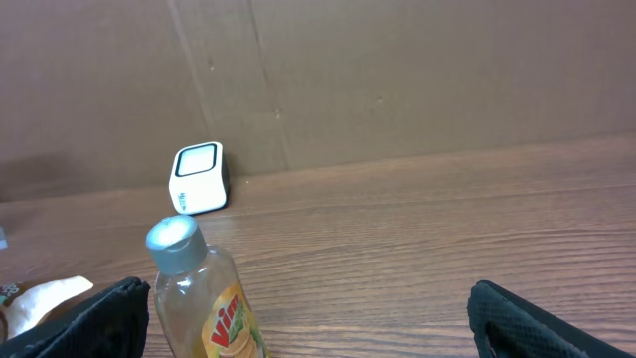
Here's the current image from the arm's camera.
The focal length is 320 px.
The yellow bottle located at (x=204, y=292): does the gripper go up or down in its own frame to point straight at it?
down
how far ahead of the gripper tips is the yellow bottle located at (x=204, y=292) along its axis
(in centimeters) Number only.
7.9
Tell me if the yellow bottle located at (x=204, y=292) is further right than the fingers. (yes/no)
no
